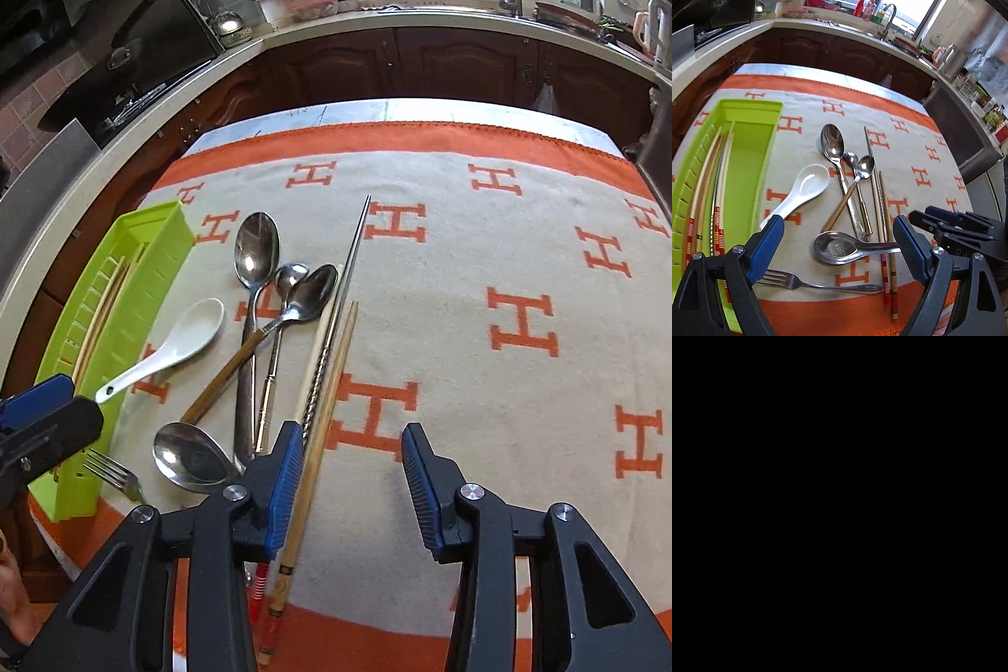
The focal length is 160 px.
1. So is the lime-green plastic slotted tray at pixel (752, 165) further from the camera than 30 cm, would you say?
no
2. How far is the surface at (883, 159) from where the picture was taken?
Looks like 28.8 cm.
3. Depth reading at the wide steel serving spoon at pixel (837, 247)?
Close to 16.7 cm.
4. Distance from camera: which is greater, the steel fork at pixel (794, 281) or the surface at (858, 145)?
That's the surface at (858, 145).
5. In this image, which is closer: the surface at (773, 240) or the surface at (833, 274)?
It looks like the surface at (773, 240) is nearer.
